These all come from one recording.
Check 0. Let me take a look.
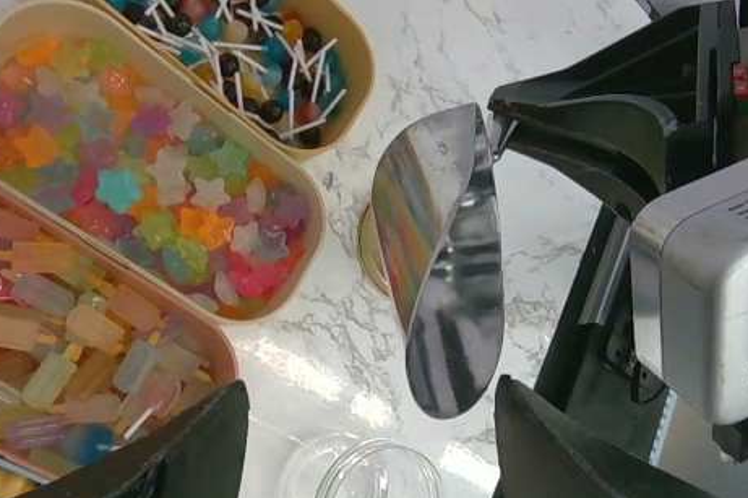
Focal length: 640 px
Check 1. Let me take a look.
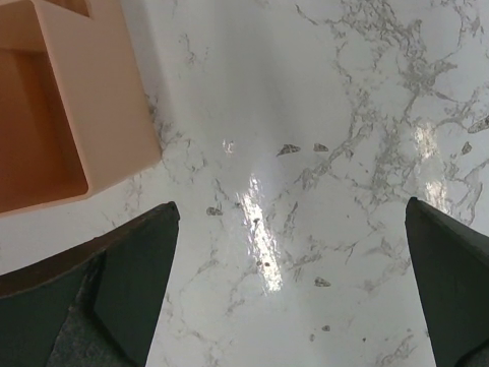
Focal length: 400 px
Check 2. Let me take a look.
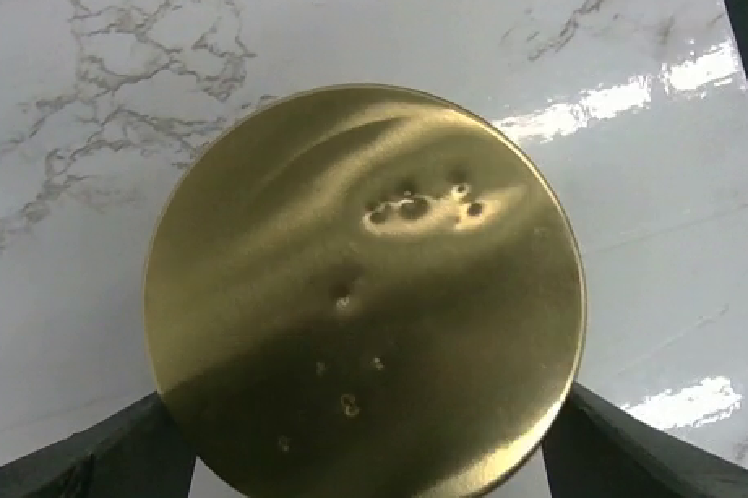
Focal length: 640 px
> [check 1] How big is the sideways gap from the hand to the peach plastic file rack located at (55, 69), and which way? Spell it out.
left nine centimetres
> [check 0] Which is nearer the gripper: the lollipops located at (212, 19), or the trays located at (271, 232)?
the trays
